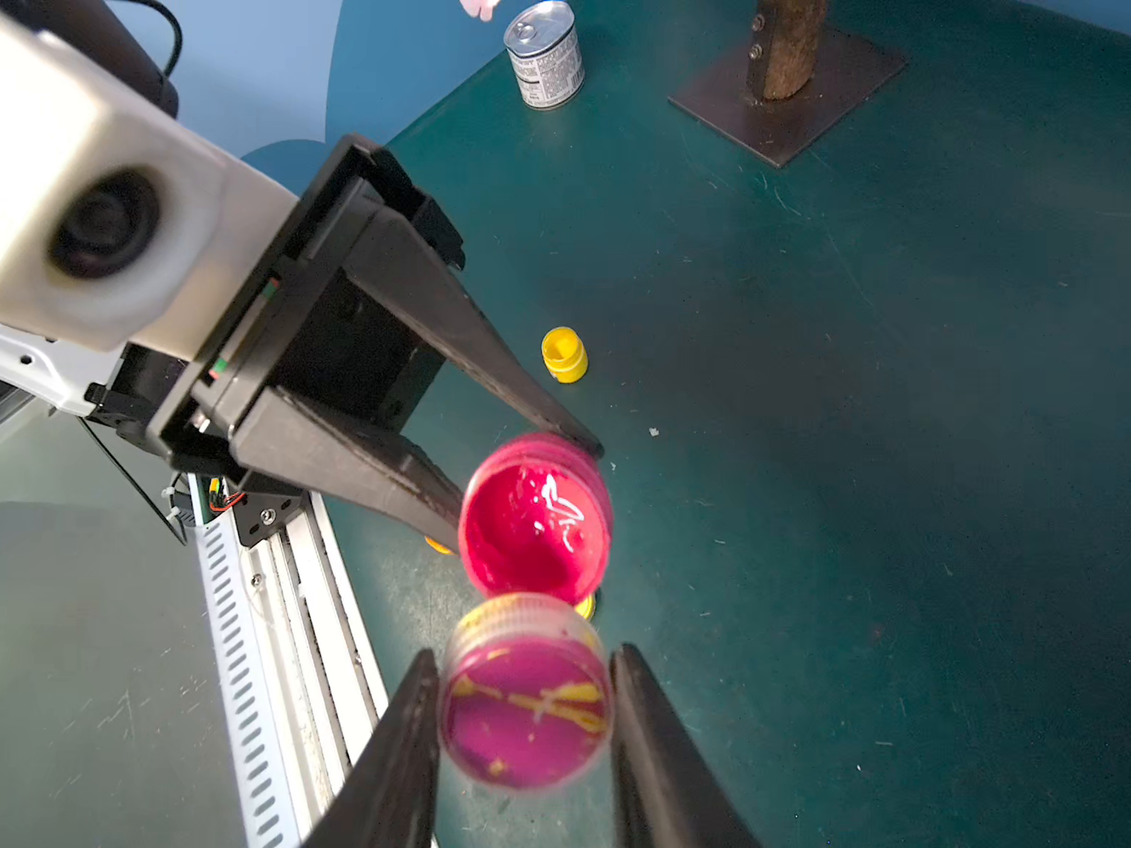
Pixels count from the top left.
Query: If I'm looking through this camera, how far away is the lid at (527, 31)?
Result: The lid at (527, 31) sits about 0.521 meters away.
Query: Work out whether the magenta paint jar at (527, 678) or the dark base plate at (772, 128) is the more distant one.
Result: The dark base plate, it's more distant.
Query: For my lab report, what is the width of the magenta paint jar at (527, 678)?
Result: About 0.029 meters, judging by the image.
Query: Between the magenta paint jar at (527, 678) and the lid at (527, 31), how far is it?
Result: Somewhere around 0.606 meters.
